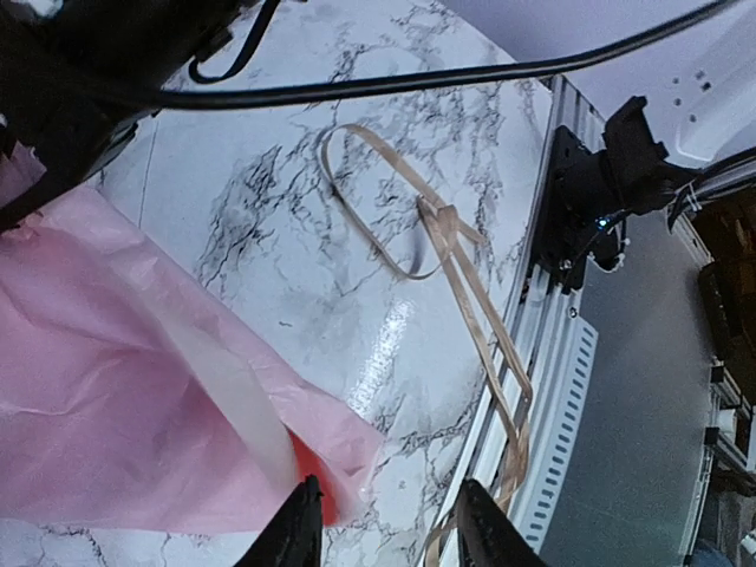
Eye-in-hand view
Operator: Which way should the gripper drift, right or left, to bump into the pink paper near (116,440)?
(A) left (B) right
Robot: (A)
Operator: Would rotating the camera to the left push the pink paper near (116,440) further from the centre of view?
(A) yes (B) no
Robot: (B)
